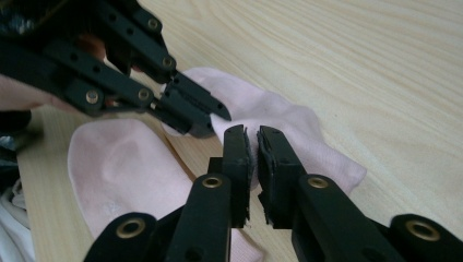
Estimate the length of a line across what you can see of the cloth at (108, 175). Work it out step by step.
Physical span ≈ 8.0 cm
Endpoints: (73, 185), (173, 157)
Apparent span = √((173 - 73)² + (185 - 157)²) = 104 px
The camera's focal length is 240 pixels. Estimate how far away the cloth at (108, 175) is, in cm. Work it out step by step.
Distance from the camera = focal length · physical span / apparent span = 240 · 8.0 / 104 = 18.5 cm
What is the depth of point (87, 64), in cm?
11.5
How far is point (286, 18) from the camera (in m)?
0.233
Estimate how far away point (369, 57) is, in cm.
19.0
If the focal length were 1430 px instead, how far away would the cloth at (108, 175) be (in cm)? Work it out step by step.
Distance from the camera = focal length · physical span / apparent span = 1430 · 8.0 / 104 = 110.0 cm
